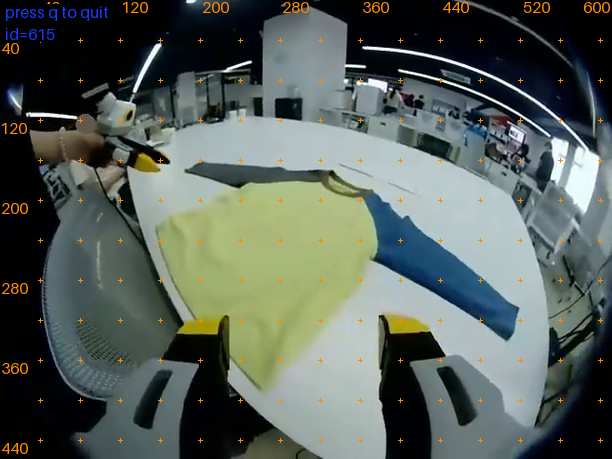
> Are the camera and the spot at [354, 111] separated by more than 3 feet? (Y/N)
Y.
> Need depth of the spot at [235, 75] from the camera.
14.3 feet.
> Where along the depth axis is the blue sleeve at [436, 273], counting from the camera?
0.9 feet.
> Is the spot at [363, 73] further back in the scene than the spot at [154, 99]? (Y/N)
Y.
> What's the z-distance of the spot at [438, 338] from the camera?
0.6 feet.
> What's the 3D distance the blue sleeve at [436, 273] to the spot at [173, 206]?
1.9 feet.
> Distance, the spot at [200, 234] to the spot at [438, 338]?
1.3 feet.
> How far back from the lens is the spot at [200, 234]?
1.1 feet.
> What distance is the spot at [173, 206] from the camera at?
1.4 feet.
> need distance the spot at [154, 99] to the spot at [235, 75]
8.0 feet.
